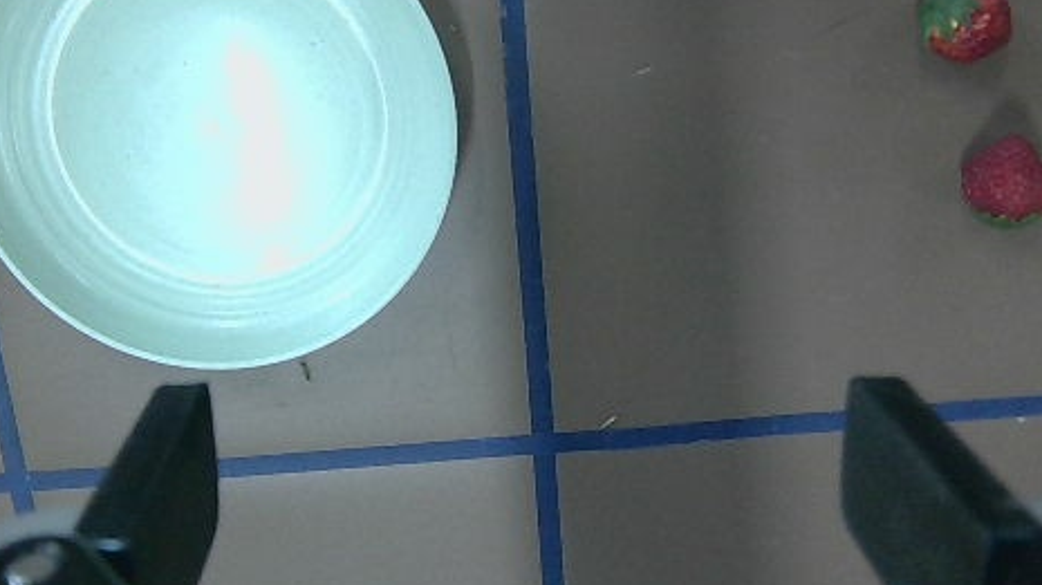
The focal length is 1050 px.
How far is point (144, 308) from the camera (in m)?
0.434
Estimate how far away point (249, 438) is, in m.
0.466
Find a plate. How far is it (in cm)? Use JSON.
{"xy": [202, 99], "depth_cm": 42.3}
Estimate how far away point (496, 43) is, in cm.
42.0
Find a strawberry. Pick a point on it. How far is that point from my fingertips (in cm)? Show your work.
Where the fingertips would meet: pixel (527, 402), depth ≈ 15.9 cm
Strawberry: pixel (1005, 182), depth ≈ 40.4 cm
Forward = object depth − fingertip depth = 40.4 − 15.9 = 24.5 cm
Right of the fingertips ≈ 20.2 cm
Down from the fingertips ≈ -2.5 cm
Distance = √(forward² + right² + down²) = √(24.5² + 20.2² + (-2.5)²) = 31.9 cm
